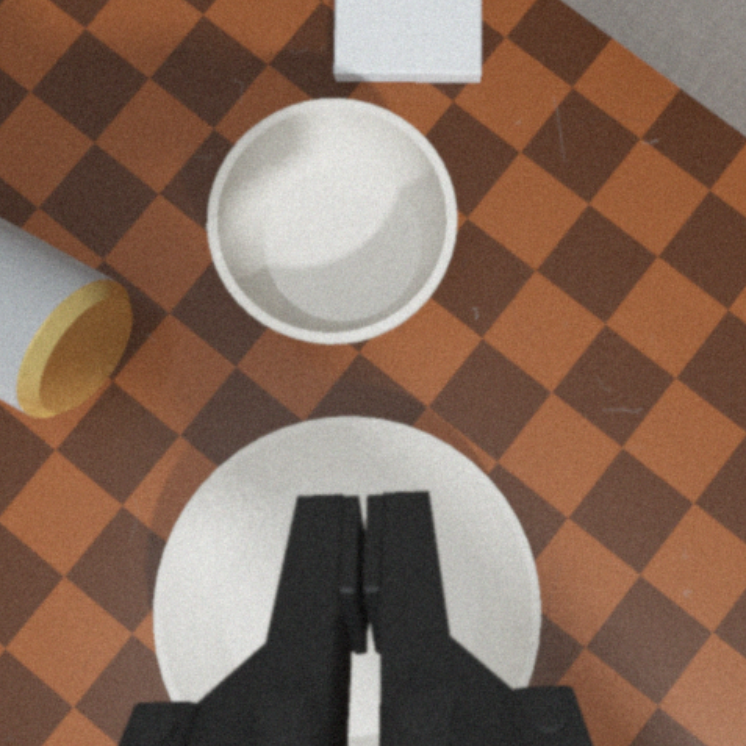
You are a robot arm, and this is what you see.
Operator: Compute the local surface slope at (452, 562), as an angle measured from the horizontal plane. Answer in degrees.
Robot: 0 degrees.
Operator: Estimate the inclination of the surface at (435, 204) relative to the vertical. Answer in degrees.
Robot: 15 degrees.
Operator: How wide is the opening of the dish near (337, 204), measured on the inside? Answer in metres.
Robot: 0.076 meters.
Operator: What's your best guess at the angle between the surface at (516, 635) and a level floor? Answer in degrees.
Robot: 35 degrees.
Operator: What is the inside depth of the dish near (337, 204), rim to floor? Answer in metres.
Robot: 0.029 meters.
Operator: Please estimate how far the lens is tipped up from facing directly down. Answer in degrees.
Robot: 7 degrees.
